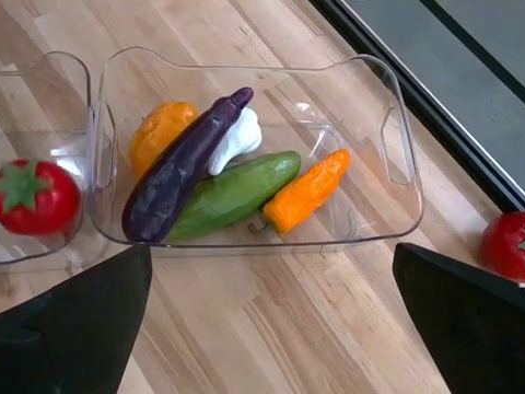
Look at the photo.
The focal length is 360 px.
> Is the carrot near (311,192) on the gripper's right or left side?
I'm going with right.
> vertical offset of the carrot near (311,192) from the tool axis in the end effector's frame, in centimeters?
It's 6.0 centimeters down in the gripper's frame.
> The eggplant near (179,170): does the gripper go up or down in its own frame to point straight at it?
It's down.
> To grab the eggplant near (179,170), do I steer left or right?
Left.
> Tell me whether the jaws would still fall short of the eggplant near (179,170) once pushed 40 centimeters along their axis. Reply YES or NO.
NO
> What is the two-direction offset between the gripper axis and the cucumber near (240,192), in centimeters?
Go 1.6 centimeters left and 5.5 centimeters down.
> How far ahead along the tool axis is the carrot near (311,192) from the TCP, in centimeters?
Still 23.3 centimeters.
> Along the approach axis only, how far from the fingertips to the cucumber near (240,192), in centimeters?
21.9 centimeters from the fingertips.
